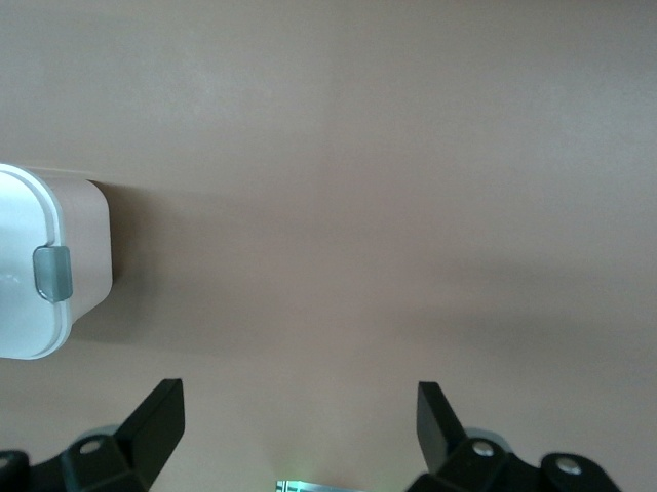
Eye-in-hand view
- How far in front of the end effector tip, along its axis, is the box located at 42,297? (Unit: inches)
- 11.1 in
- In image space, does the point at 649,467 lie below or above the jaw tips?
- below
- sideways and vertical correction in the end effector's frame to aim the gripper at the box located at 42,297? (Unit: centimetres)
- left: 31.3 cm / down: 3.0 cm
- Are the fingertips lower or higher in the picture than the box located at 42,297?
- lower
